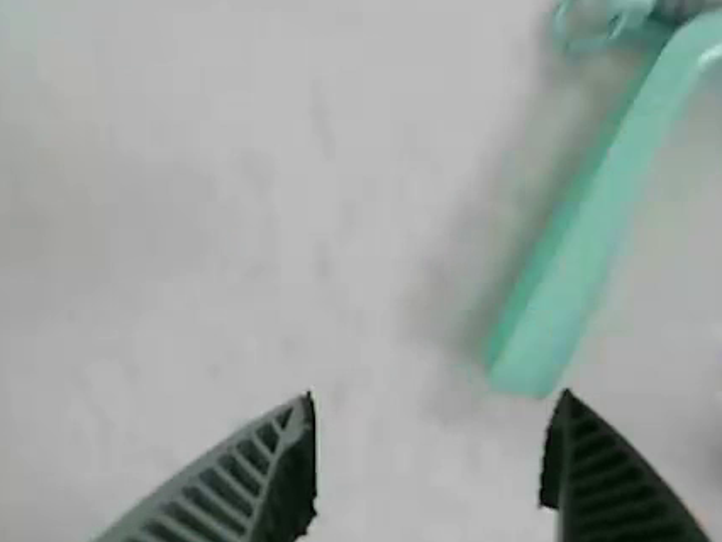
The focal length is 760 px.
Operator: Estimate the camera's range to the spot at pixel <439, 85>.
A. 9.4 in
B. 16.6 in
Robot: A
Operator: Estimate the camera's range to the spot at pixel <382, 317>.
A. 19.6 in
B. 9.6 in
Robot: B
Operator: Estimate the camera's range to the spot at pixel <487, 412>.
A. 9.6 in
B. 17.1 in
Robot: A
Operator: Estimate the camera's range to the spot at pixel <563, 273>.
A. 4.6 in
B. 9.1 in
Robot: B
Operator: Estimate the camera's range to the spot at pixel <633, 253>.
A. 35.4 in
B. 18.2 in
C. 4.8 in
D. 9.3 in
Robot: D
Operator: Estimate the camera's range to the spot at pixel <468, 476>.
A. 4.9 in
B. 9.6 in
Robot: B
